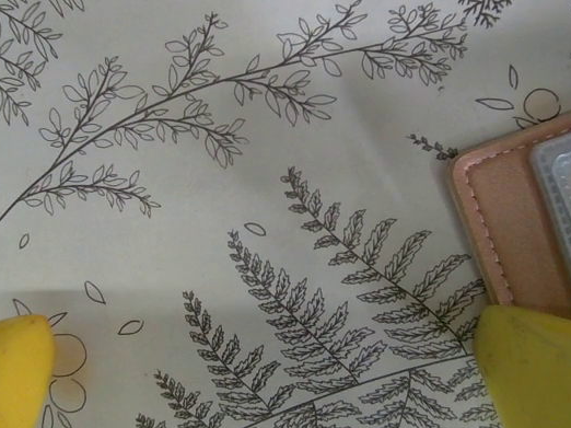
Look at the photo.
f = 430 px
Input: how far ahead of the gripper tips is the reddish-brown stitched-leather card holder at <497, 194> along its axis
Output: 0.011 meters
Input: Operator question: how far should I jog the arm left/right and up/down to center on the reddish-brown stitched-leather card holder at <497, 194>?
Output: 0.050 meters right and 0.029 meters up
